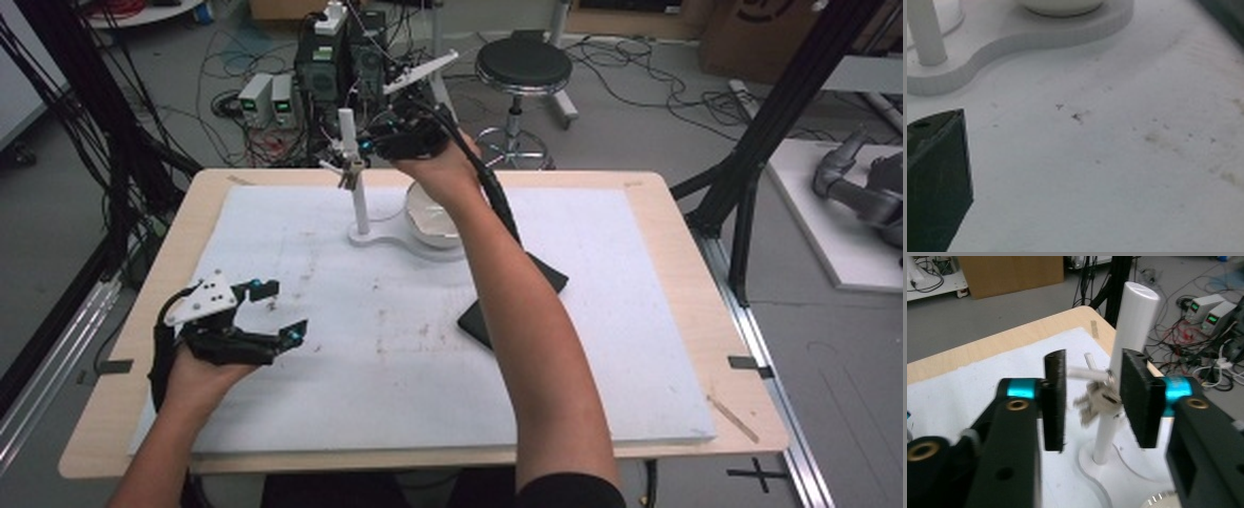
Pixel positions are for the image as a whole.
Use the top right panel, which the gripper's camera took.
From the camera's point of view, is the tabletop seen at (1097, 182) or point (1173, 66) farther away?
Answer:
Point (1173, 66) is more distant.
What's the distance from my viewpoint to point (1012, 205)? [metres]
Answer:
It's 0.210 m away.
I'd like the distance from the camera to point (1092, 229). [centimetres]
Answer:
Around 19.7 cm.
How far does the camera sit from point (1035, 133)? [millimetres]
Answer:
The depth is 253 mm.
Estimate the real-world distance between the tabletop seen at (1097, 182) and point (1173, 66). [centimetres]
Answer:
I get 13.6 cm.
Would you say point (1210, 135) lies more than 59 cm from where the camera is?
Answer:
No.
